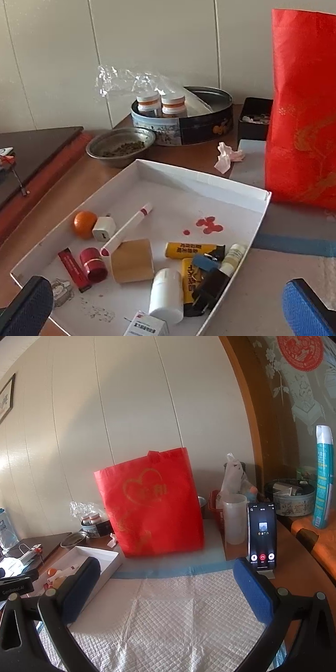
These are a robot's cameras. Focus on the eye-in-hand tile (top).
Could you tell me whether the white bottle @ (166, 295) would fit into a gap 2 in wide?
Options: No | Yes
Yes
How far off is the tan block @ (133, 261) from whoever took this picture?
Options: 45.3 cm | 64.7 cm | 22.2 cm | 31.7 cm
31.7 cm
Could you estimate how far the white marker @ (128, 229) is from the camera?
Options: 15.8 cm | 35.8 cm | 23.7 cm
35.8 cm
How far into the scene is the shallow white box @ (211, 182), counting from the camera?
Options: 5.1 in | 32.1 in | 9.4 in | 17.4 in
17.4 in
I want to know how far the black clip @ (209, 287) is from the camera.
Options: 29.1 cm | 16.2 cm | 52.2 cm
29.1 cm
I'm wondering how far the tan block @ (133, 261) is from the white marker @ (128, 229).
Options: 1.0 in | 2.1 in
2.1 in
